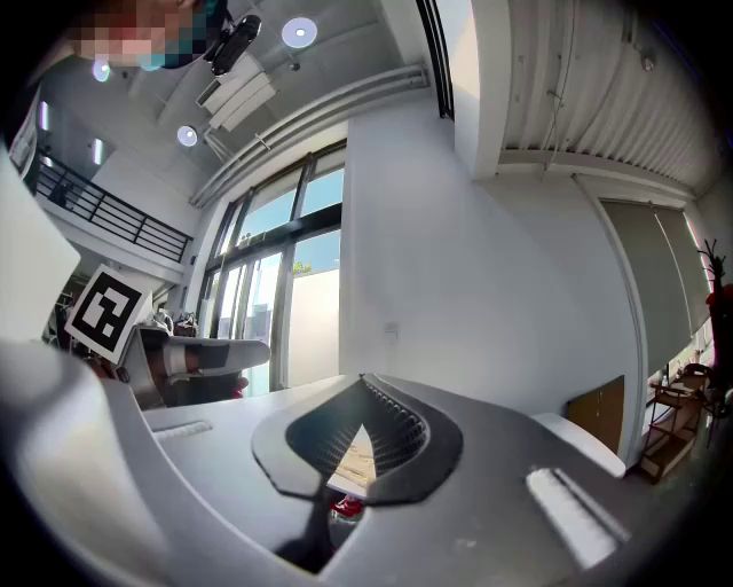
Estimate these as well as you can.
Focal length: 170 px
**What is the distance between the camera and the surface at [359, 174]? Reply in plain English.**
From the lens, the surface at [359, 174] is about 1.55 m away.

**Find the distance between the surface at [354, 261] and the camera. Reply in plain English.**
The surface at [354, 261] has a depth from the camera of 1.28 m.

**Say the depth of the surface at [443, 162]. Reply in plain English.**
From the lens, the surface at [443, 162] is about 1.25 m away.

